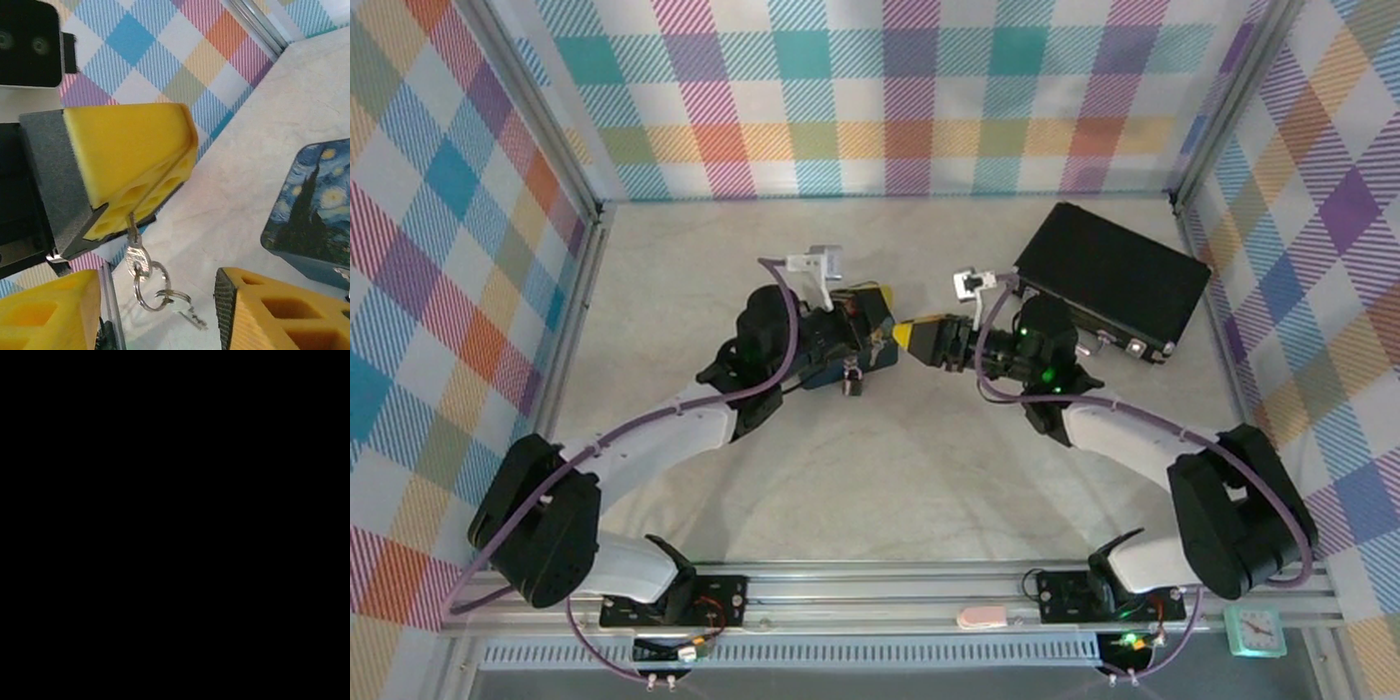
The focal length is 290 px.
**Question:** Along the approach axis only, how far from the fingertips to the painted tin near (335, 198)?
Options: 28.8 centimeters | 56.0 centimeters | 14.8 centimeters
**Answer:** 14.8 centimeters

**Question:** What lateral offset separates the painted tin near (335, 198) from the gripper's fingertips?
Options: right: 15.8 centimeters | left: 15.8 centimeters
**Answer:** right: 15.8 centimeters

